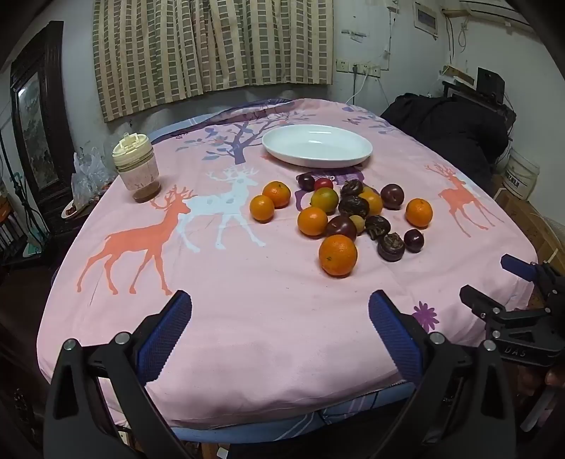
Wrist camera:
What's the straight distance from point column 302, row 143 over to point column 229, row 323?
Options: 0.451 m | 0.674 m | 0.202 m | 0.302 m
0.451 m
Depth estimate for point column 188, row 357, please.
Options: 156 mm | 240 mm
156 mm
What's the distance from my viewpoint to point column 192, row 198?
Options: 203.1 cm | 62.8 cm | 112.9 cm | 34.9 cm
34.9 cm
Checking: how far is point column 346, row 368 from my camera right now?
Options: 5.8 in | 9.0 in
5.8 in
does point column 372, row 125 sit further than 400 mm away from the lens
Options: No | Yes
Yes
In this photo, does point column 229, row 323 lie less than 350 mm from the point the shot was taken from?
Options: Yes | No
Yes
